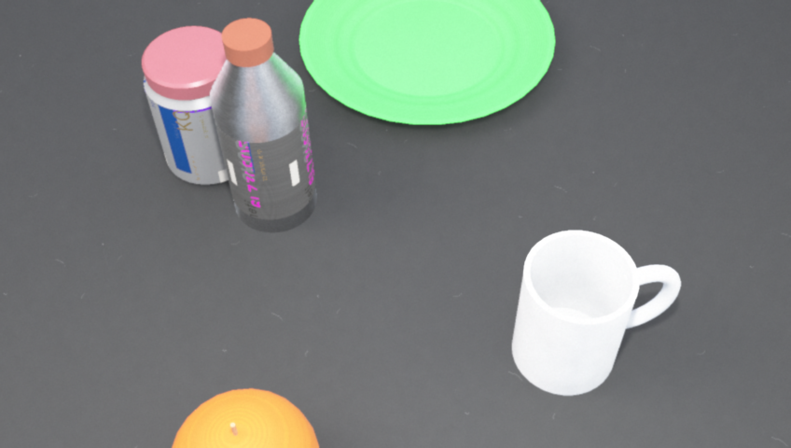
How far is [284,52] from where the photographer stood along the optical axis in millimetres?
786

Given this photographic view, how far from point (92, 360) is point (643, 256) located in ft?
1.24

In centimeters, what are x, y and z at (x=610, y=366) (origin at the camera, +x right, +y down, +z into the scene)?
(13.4, 8.9, 57.9)

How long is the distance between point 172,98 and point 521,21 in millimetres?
318

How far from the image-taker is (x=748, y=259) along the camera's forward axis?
646 millimetres

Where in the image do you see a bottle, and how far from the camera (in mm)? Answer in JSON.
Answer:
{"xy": [263, 131], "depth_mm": 585}

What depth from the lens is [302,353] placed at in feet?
1.98

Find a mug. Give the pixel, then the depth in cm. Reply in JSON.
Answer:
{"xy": [582, 292], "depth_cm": 60.0}

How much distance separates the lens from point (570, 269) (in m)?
0.58

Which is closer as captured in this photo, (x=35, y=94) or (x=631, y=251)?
(x=631, y=251)

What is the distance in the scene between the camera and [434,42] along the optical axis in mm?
786

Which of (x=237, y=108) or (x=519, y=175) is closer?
(x=237, y=108)

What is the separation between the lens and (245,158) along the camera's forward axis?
0.61 m

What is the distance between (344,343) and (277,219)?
0.348 feet

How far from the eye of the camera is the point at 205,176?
68.1 cm

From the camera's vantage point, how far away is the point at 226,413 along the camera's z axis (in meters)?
0.50

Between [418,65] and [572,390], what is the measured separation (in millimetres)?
315

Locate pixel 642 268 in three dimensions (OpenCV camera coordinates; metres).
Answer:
(0.147, 0.026, 0.553)

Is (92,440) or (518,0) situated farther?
(518,0)
